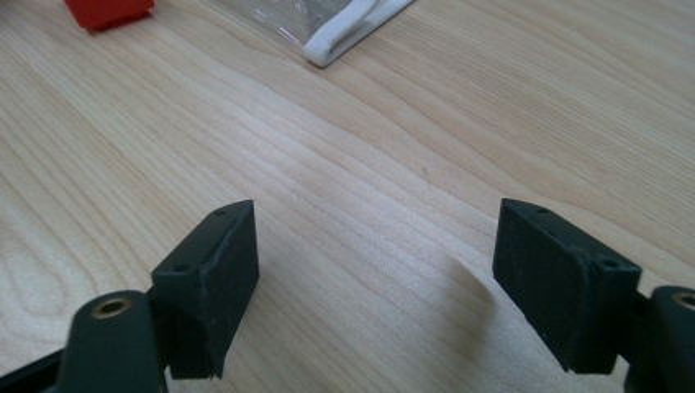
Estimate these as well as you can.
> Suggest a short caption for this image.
Open gripper above a wood-grain tabletop
> Would you say the spot at 128,61 or the spot at 607,23 is farther from the camera?
The spot at 607,23, it's more distant.
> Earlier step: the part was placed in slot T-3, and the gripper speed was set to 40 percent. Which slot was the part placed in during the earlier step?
The part was placed in slot T-3.
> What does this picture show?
It shows the two dark jaws of an open gripper over a light wood-grain surface, with a red object and a clear plastic item with a white edge partly visible at the top.
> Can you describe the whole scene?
Two black gripper jaws reach in from the lower left and lower right, with nothing between them but a pale wood-grain surface. At the top edge, part of a red object is visible on the left, and a clear plastic item with a white band along its edge is near the middle.
